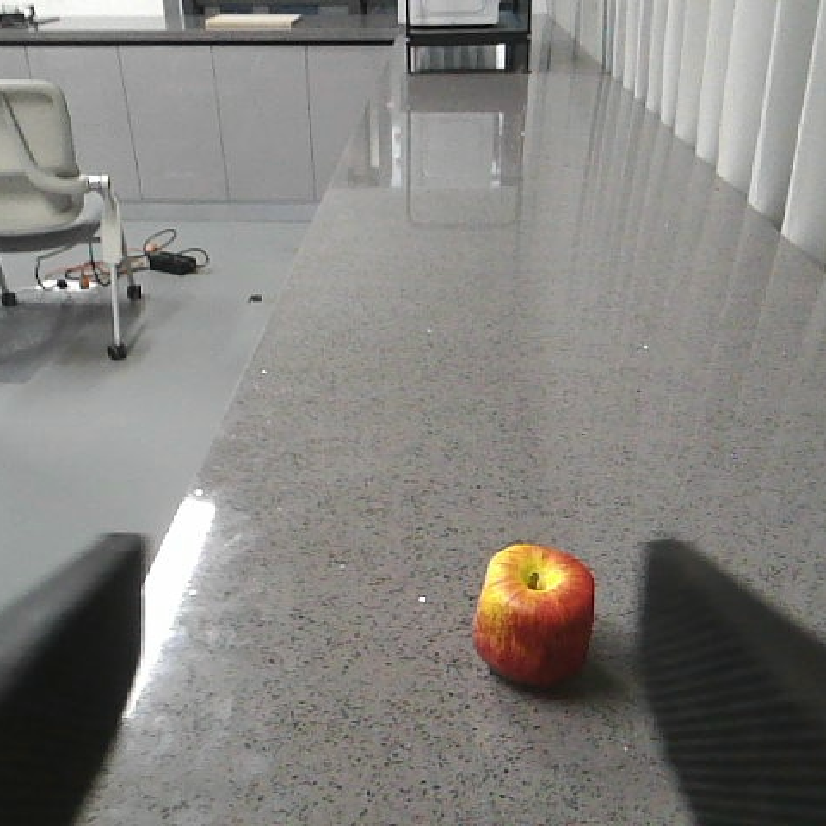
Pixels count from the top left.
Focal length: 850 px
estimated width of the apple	2.3 inches
